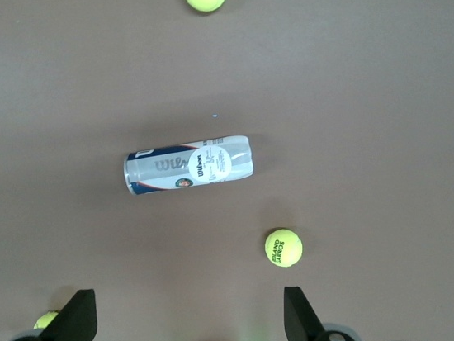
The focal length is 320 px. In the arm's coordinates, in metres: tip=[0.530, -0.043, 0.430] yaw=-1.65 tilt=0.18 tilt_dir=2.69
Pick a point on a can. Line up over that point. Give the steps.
Can: pixel (206, 162)
Spot straight below the gripper: (217, 150)
Gap right in the picture: about -0.017 m
Gap up in the picture: about -0.018 m
Picture right, in the arm's axes = (cos(yaw), sin(yaw)) = (cos(-1.65), sin(-1.65)) = (-0.079, -0.997)
Picture up, in the arm's axes = (-sin(yaw), cos(yaw)) = (0.997, -0.079)
Move = gap right * picture right + gap up * picture up = -0.017 * (-0.079, -0.997) + (-0.018) * (0.997, -0.079) = (-0.017, 0.018) m
Target = tip + move = (0.530, -0.043) + (-0.017, 0.018) = (0.513, -0.025) m
Distance to move = sqrt((-0.017)^2 + 0.018^2) = 0.025 m
Lined up to begin with (within 0.02 m)? 0.025 >= 0.02, so no
